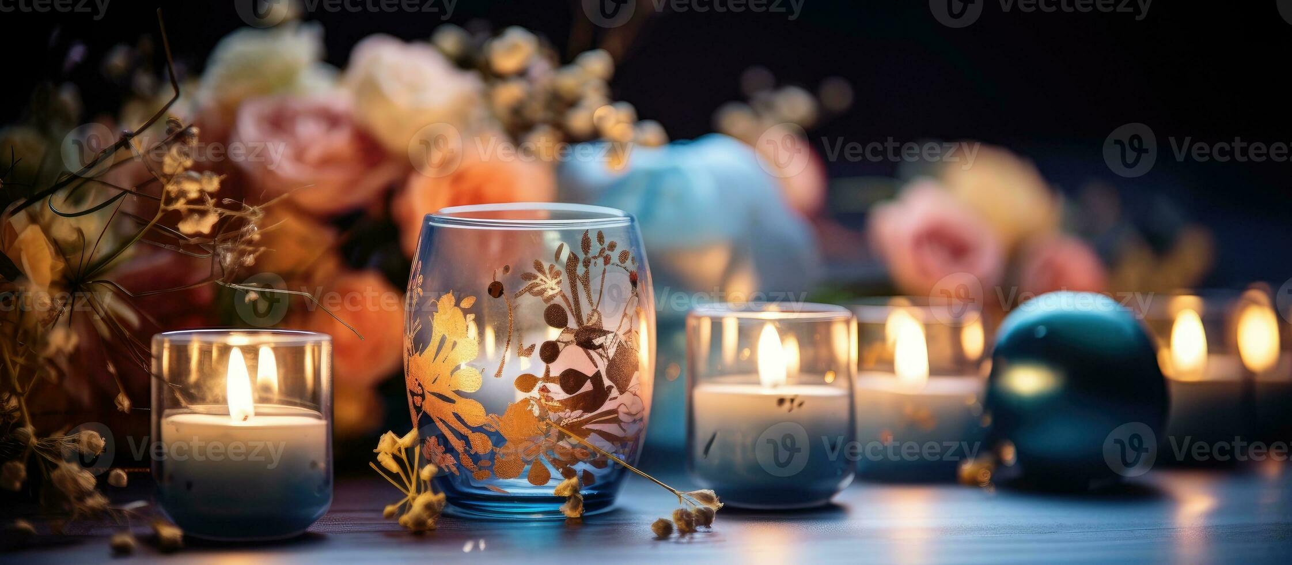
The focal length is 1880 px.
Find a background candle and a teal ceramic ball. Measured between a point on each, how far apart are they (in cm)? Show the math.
Background candle: at (243, 430), depth ≈ 58.9 cm
Teal ceramic ball: at (1074, 391), depth ≈ 69.5 cm
Offset across the image ≈ 28.5 cm
Depth offset = 69.5 - 58.9 = 10.6 cm
Straight-line distance = sqrt(offset across the image^2 + depth offset^2) = sqrt(28.5^2 + 10.6^2) = 30.4 cm
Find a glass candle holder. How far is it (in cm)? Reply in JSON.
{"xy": [529, 353], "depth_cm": 62.0}
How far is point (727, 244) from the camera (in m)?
0.78
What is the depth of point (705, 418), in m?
0.67
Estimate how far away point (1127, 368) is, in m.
0.70
